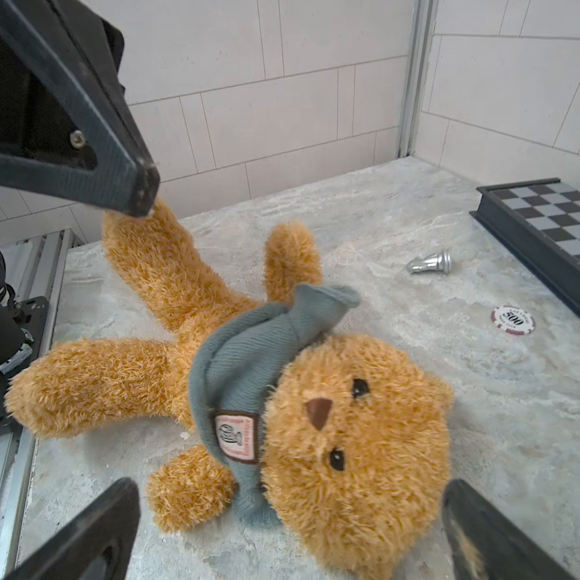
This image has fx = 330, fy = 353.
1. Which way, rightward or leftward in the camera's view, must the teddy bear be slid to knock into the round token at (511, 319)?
Rightward.
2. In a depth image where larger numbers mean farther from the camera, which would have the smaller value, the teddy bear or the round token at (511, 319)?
The teddy bear.
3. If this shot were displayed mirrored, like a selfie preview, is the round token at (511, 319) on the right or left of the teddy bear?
Left.
